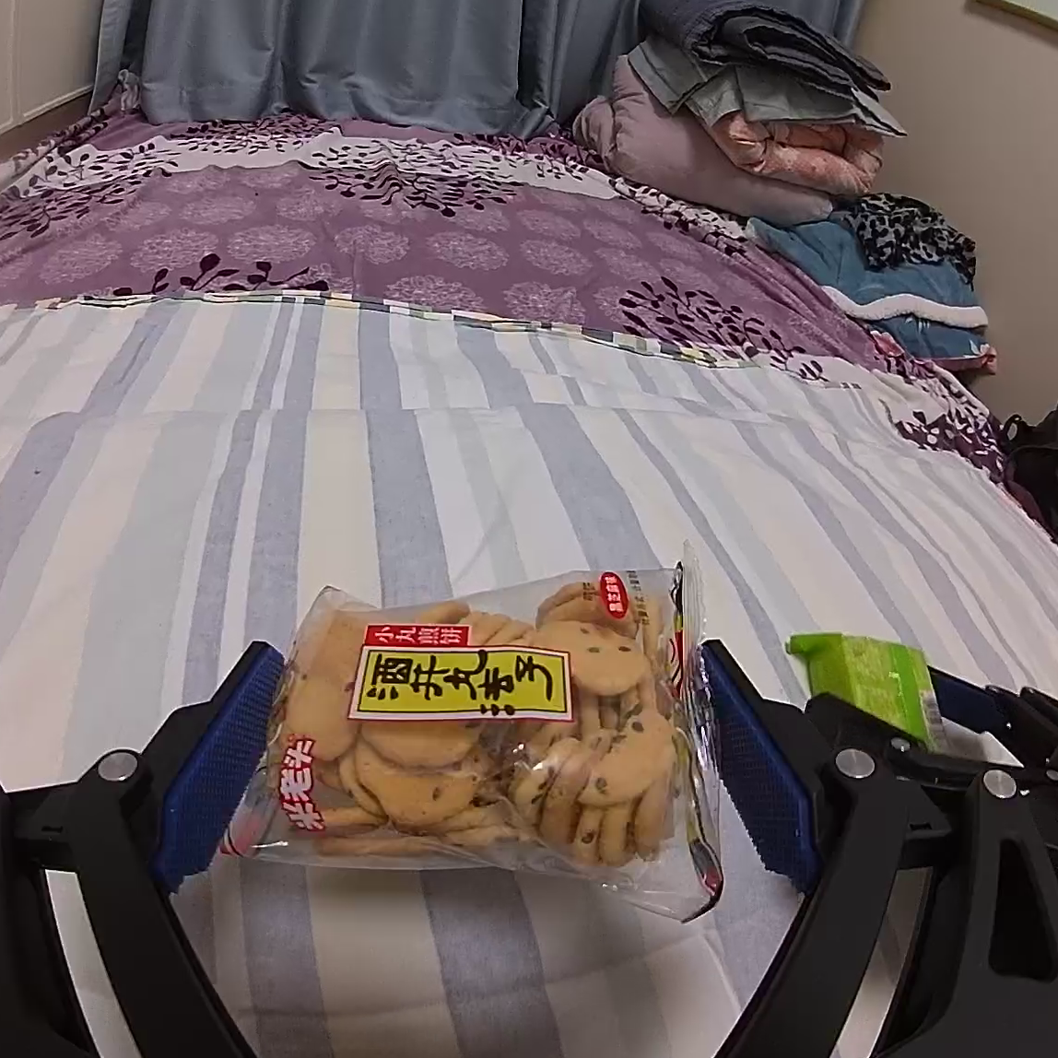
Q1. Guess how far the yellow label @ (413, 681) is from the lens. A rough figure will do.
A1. 10 cm

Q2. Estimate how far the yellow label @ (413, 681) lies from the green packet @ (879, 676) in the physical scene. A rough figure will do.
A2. 19 cm

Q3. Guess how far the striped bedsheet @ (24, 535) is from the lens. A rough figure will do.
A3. 18 cm

